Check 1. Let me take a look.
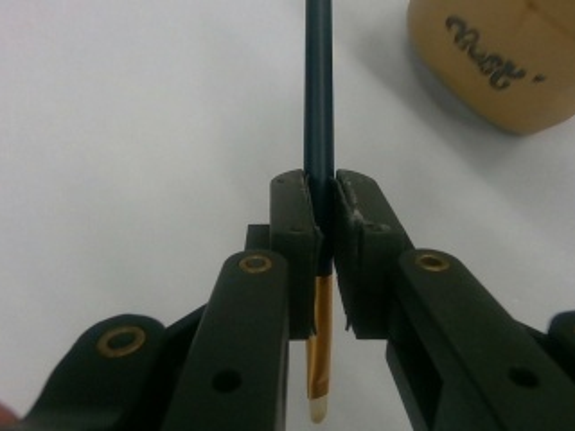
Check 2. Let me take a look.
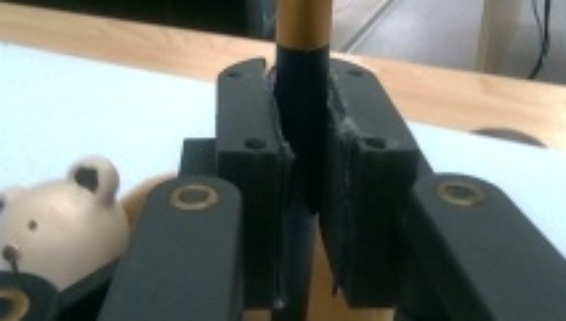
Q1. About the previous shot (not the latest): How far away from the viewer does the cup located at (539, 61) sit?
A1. ~12.3 centimeters

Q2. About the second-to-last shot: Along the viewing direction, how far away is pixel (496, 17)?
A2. ~12.3 centimeters

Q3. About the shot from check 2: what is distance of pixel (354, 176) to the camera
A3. ~8.5 centimeters

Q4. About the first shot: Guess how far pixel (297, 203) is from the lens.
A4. ~9.4 centimeters

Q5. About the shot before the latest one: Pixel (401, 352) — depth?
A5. ~7.6 centimeters

